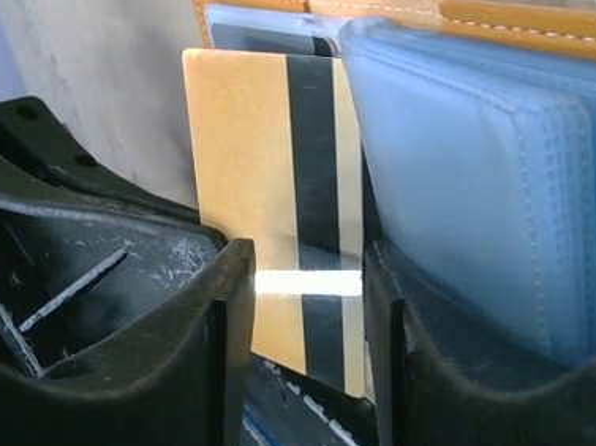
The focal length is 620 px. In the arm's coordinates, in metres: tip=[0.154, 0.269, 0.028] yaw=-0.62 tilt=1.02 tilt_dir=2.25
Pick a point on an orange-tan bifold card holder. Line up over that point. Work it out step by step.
Orange-tan bifold card holder: at (505, 67)
Spot straight below the gripper: (309, 251)
Error right in the image ≈ 0.038 m
Error up in the image ≈ 0.063 m
Image right, in the arm's axes = (cos(yaw), sin(yaw)) = (cos(-0.62), sin(-0.62)) = (0.814, -0.581)
Image up, in the arm's axes = (-sin(yaw), cos(yaw)) = (0.581, 0.814)
Move = error right × image right + error up × image up = 0.038 × (0.814, -0.581) + 0.063 × (0.581, 0.814) = (0.068, 0.029) m
New position = tip + move = (0.154, 0.269) + (0.068, 0.029) = (0.222, 0.298) m
Length of the move = √(0.068² + 0.029²) = 0.074 m
Already lined up (within 0.02 m)? 0.074 ≥ 0.02, so no
